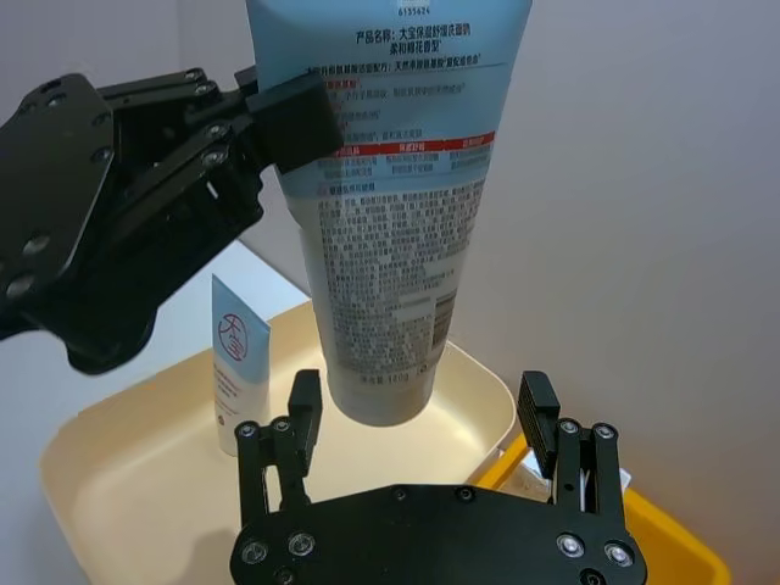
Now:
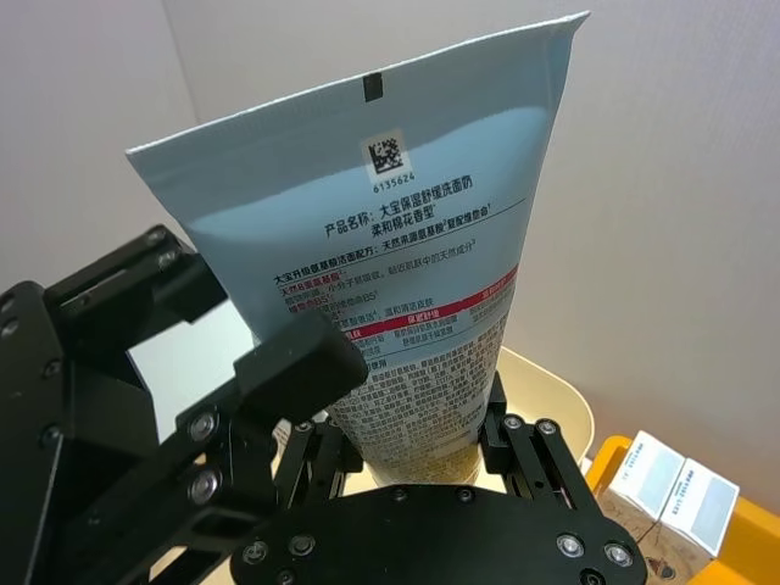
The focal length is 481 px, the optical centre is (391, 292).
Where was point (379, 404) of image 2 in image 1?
[361, 231]
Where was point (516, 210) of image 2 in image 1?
[494, 69]
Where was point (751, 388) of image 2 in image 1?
[656, 388]
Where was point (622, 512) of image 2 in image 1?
[532, 489]
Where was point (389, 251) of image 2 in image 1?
[398, 73]
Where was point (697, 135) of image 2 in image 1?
[639, 154]
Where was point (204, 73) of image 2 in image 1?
[203, 38]
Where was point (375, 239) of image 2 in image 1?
[391, 57]
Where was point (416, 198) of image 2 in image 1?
[428, 29]
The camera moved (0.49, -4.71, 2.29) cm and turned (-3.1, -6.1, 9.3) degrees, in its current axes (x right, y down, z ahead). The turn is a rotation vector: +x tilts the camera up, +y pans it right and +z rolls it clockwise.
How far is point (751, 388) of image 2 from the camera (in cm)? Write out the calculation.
Match in image 1: (656, 388)
Lens distortion: small
Corrected for the turn = (656, 388) rotated by (3.1, 6.1, -9.3) degrees = (736, 316)
Parallax in y = 316 - 388 = -72 px
Pixels from centre = 316 - 292 = 24 px
Depth = (focal length * move down - pixels from centre * move ahead) / parallax = (481 * (-4.71) - 24 * 2.29) / (-72) = (-2265.51 - 54.96) / (-72) = -2320.47 / (-72) = 32.2 cm
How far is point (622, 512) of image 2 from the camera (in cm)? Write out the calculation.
Match in image 1: (532, 489)
Lens distortion: small
Corrected for the turn = (532, 489) rotated by (3.1, 6.1, -9.3) degrees = (615, 437)
Parallax in y = 437 - 512 = -75 px
Pixels from centre = 437 - 292 = 145 px
Depth = (focal length * move down - pixels from centre * move ahead) / parallax = (481 * (-4.71) - 145 * 2.29) / (-75) = (-2265.51 - 332.05) / (-75) = -2597.56 / (-75) = 34.6 cm
